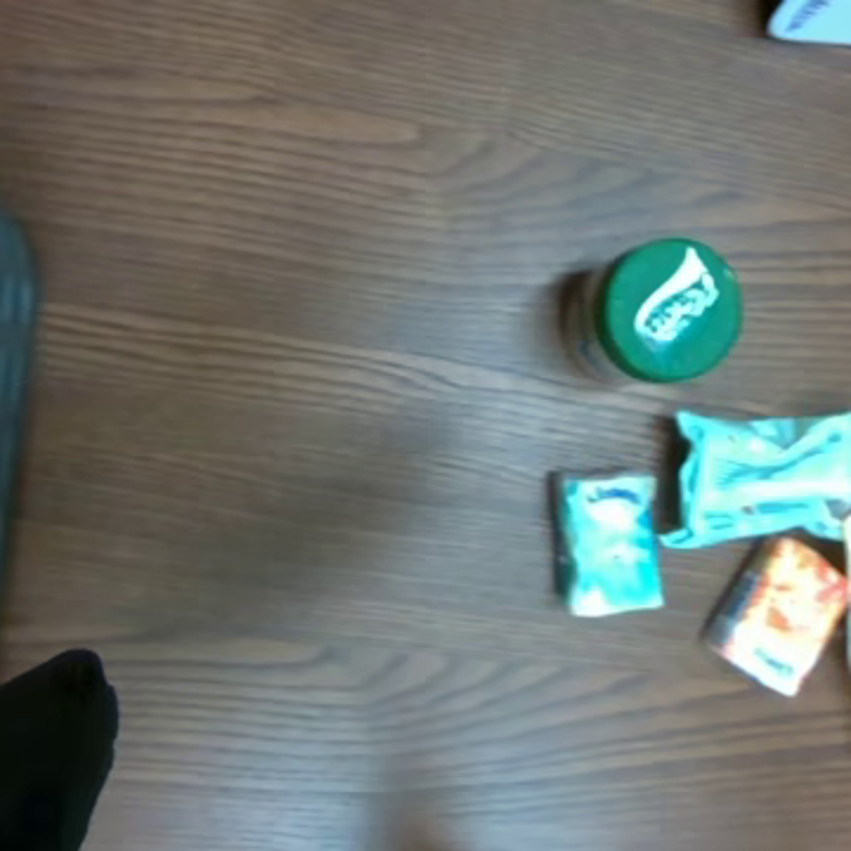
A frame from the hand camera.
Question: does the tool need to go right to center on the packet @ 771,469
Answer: yes

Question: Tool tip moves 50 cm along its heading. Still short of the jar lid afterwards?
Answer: no

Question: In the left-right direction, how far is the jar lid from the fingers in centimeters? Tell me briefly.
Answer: About 7.6 cm to the right, I think.

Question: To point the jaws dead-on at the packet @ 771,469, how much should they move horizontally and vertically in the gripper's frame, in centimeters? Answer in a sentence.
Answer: Move the gripper 14.7 cm to the right and 13.3 cm down.

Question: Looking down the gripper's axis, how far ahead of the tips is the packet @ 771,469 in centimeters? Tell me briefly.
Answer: 29.8 cm along the approach axis.

